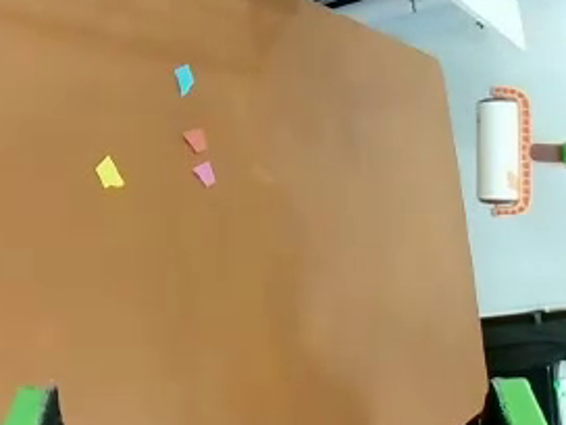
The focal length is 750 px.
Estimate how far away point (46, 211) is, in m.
0.496
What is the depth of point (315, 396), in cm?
74.6
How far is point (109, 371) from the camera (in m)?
0.521
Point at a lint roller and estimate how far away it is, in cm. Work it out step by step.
Position in the image: (504, 113)
Opposite edges: (504, 88), (504, 213)
Size in the image = 213 - 88 = 125 px
True size ≈ 12.9 cm
Depth = focal length · true size / size in the image = 750 · 12.9 / 125 = 77.4 cm
